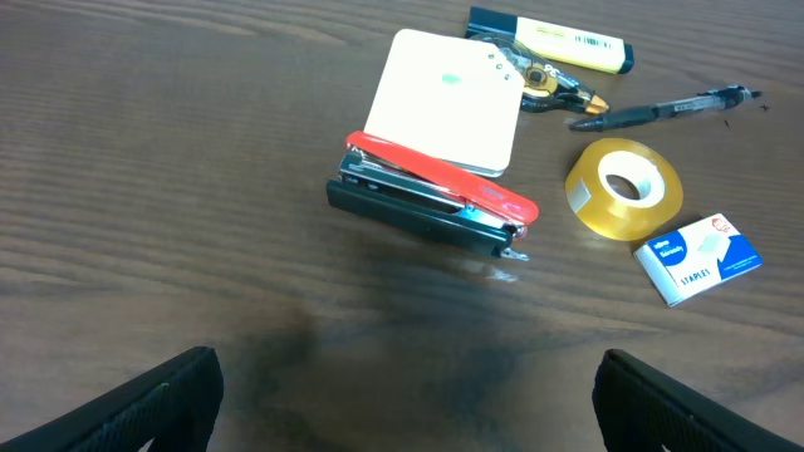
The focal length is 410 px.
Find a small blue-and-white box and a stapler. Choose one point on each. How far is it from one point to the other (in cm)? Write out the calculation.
Small blue-and-white box: pixel (701, 255), depth ≈ 19.7 cm
Stapler: pixel (397, 187), depth ≈ 19.8 cm
Gap across the image ≈ 15.2 cm
Depth gap = 19.8 - 19.7 = 0.1 cm
Distance = sqrt(gap across the image^2 + depth gap^2) = sqrt(15.2^2 + 0.1^2) = 15.2 cm
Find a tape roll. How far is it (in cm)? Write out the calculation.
Location: (623, 219)
Edges: (577, 160), (667, 220)
Size in the image = sqrt((667 - 577)^2 + (220 - 160)^2) = 108 px
Physical size ≈ 5.3 cm
Distance = focal length * physical size / size in the image = 410 * 5.3 / 108 = 20.1 cm
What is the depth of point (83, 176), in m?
0.207
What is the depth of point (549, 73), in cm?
25.3
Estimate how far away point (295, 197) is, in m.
0.212
